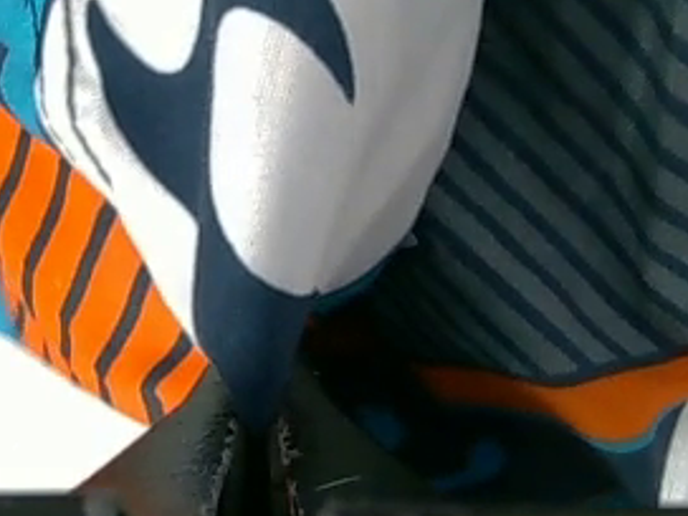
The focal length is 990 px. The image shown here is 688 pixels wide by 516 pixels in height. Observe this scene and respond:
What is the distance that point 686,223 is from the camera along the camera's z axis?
13.5 cm

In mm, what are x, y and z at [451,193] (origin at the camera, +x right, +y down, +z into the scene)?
(16, -10, 152)

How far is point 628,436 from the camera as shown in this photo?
0.492 ft

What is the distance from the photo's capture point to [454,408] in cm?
15.8

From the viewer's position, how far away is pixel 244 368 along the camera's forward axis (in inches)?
4.75

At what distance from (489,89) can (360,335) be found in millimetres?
45

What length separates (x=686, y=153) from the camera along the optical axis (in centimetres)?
13.1

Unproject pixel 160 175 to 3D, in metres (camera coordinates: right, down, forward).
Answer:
(-0.027, -0.012, 0.140)

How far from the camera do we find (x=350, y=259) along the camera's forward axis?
0.127 m

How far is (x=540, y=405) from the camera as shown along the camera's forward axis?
0.507 feet

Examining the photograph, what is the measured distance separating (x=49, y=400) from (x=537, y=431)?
20.1 cm

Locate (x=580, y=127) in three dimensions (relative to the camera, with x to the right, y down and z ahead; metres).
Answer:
(0.032, -0.018, 0.137)

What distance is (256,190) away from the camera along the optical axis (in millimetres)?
117

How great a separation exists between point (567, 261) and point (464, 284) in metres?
0.017

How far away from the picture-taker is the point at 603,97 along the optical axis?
0.439 feet

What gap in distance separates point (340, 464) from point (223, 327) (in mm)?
31
